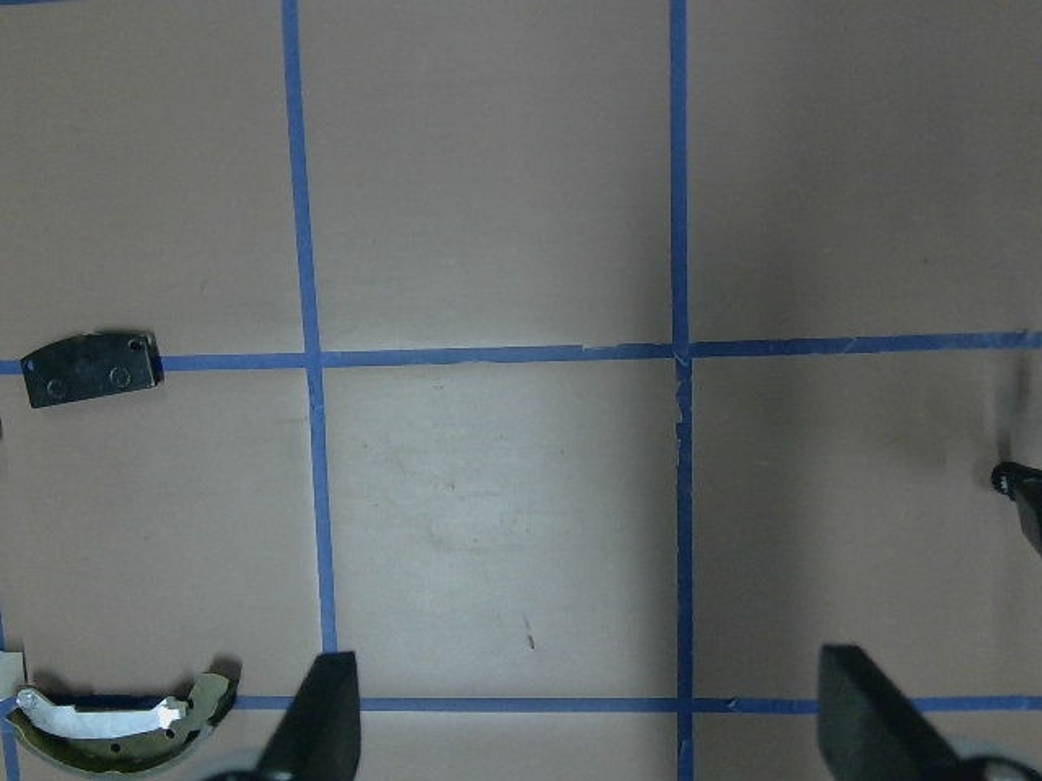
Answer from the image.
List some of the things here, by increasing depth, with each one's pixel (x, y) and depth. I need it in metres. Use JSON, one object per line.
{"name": "black plastic part", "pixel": [106, 363], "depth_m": 0.495}
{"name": "curved metal brake shoe", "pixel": [83, 739], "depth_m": 0.517}

